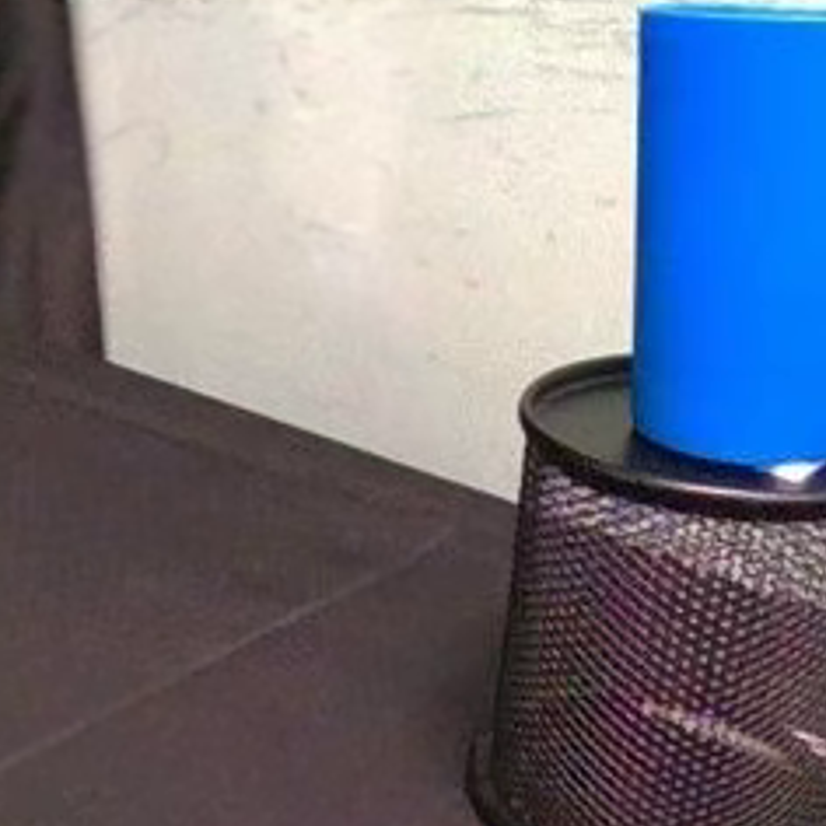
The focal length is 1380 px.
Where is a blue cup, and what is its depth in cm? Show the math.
Location: (796, 131)
Edge pixels: (801, 458), (819, 10)
Size in the image = √((819 - 801)² + (458 - 10)²) = 448 px
True size ≈ 8.3 cm
Distance = focal length · true size / size in the image = 1380 · 8.3 / 448 = 25.6 cm
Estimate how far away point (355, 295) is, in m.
0.898
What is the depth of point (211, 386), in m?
1.037
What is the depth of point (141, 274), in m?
1.054
